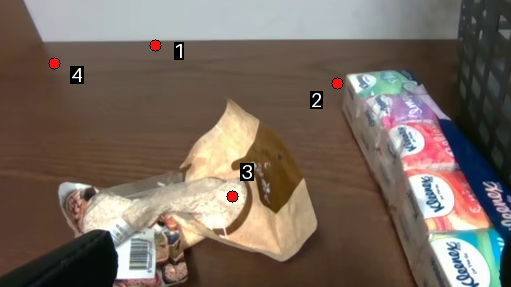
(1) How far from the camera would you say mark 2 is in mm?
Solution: 475
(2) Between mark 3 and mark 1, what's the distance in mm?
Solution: 447
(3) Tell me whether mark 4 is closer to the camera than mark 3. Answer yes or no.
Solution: no
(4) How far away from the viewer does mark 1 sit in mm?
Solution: 637
